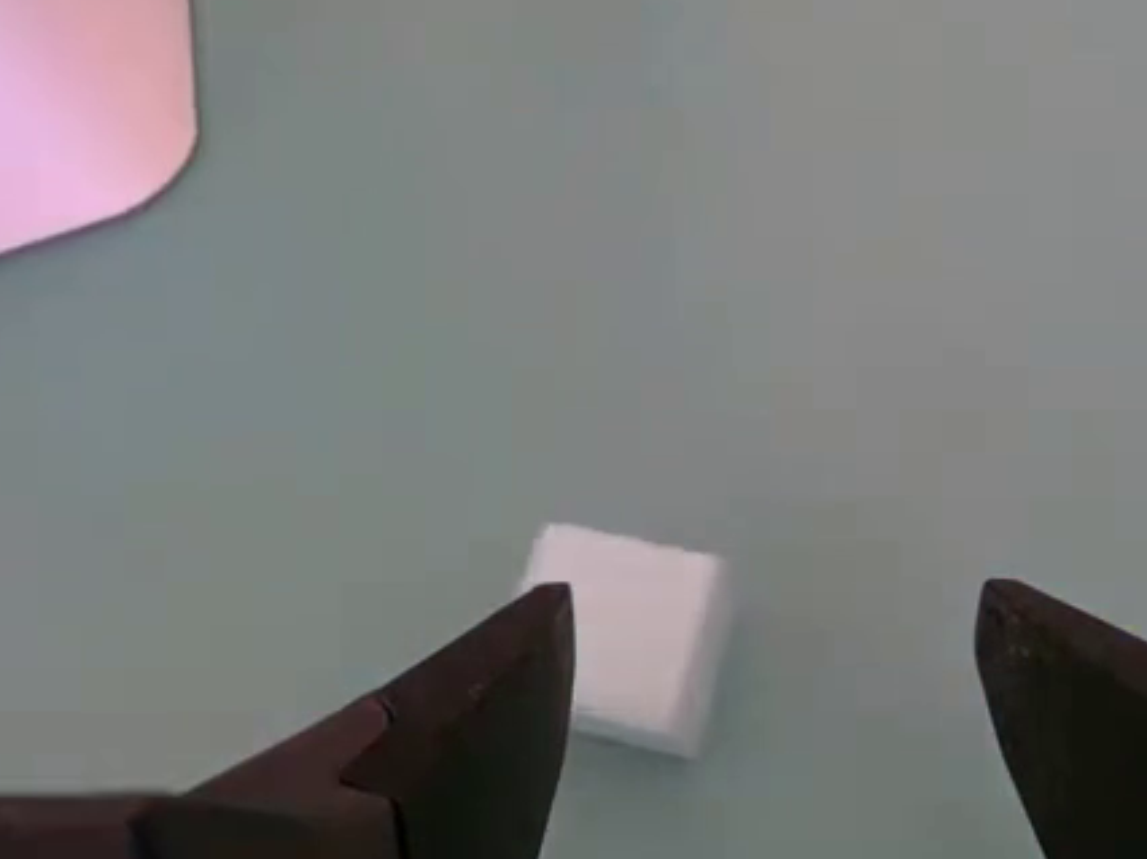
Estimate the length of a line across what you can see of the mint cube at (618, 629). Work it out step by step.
Actual span: about 3.3 cm
Opposite edges: (595, 736), (638, 539)
Span in pixels = sqrt((638 - 595)^2 + (736 - 539)^2) = 202 px
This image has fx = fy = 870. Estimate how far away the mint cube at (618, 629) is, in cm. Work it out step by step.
Distance from the camera = focal length * actual span / span in pixels = 870 * 3.3 / 202 = 14.2 cm
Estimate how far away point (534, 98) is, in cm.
23.3
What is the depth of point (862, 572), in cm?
16.6
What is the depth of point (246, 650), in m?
0.176
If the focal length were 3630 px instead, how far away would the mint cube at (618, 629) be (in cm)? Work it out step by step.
Distance from the camera = focal length * actual span / span in pixels = 3630 * 3.3 / 202 = 59.3 cm
